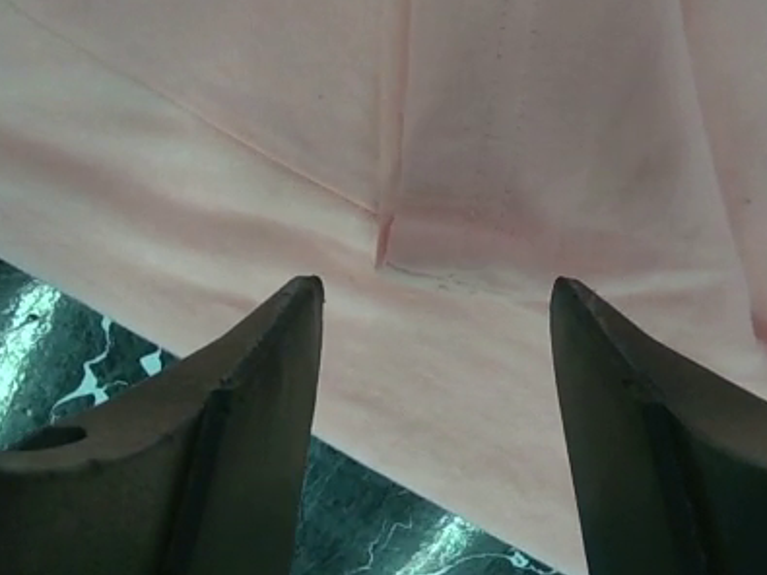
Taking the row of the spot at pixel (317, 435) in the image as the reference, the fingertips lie above it.
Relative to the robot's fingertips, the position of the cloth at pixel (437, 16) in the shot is higher.
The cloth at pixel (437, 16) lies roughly 2.2 inches from the fingertips.
